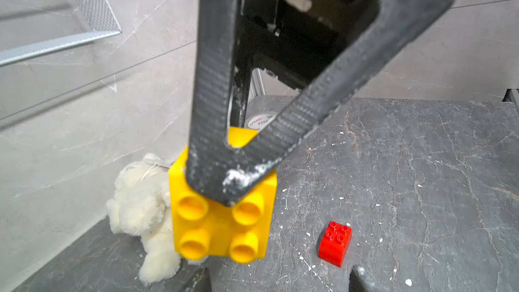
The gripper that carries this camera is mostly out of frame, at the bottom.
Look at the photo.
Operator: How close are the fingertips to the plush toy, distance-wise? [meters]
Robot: roughly 0.252 m
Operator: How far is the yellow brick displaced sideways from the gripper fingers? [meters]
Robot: left 0.020 m
